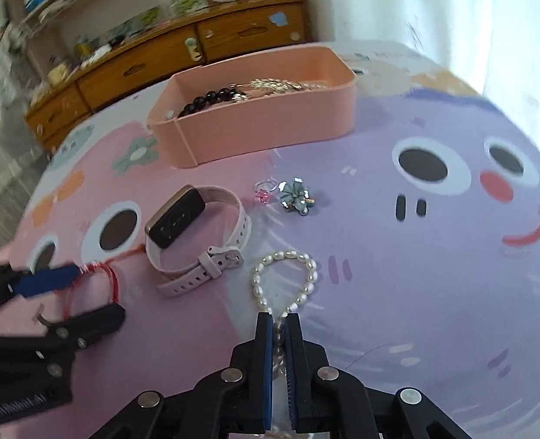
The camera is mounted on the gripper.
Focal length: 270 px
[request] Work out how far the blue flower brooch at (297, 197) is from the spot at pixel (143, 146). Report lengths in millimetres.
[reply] 191 mm
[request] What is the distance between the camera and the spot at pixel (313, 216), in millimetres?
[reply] 157 mm
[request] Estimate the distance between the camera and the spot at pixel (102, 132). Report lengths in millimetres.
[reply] 327 mm
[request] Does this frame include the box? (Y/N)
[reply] Y
